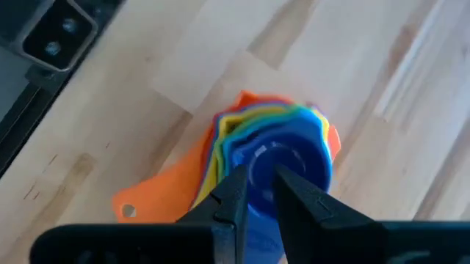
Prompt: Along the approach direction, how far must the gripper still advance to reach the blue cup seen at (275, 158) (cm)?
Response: 2.5 centimeters

